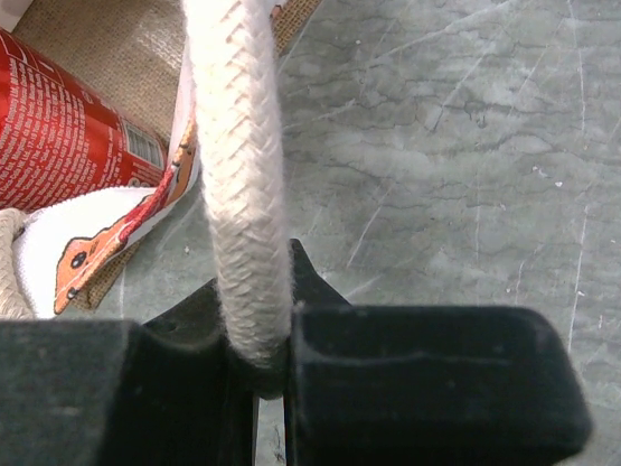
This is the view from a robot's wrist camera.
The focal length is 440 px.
What is the depth gap between the gripper fingertips and the red Coke can located at (22, 138), along the approach direction only? Roughly is fine.
9 mm
Is the red Coke can located at (22, 138) left or right of the gripper, and by how much? Roughly is fine.
left: 74 mm
